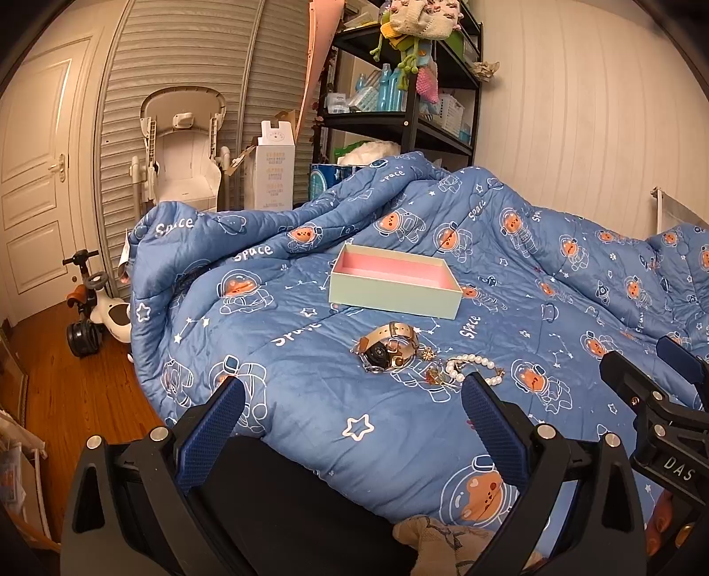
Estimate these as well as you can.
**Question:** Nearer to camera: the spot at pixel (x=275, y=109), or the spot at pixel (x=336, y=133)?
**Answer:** The spot at pixel (x=275, y=109) is closest.

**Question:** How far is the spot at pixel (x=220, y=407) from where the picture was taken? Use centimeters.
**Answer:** I'd say 8.7cm.

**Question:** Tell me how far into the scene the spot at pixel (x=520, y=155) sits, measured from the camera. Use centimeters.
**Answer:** Somewhere near 117.7cm.

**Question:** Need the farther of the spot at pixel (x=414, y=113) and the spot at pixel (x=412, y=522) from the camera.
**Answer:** The spot at pixel (x=414, y=113), I'd say.

